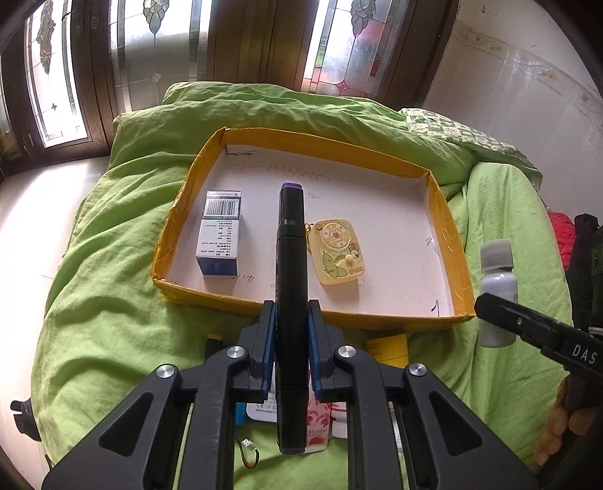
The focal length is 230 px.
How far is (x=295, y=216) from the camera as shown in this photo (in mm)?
124

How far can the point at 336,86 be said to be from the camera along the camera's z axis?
826mm

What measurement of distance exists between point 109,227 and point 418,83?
1.21 meters

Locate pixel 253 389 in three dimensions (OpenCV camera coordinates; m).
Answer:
(-0.012, 0.045, 0.064)

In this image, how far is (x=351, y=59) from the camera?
71.3 cm

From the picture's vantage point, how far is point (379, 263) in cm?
24.2

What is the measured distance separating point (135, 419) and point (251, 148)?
31.5 centimetres

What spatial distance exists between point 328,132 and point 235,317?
0.28m

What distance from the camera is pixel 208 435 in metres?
0.04

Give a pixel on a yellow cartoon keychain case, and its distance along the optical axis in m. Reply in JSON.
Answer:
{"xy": [337, 250], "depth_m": 0.216}

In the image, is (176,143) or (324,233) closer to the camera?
(324,233)

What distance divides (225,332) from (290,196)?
0.413 ft

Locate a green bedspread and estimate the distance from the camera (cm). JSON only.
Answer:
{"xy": [114, 271], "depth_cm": 17.0}

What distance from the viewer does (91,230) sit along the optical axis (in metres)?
0.18

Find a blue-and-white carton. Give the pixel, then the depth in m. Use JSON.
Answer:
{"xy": [221, 234], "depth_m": 0.190}

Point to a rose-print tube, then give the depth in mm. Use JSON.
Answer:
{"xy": [318, 426], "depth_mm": 144}

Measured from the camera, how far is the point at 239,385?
65 mm

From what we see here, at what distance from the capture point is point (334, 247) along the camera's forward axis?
217 millimetres

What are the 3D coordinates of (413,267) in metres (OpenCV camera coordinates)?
(0.144, 0.023, 0.246)

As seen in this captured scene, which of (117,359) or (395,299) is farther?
(395,299)

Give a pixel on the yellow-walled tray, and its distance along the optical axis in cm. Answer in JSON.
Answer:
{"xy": [195, 188], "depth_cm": 22.8}

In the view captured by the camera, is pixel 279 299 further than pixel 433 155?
No
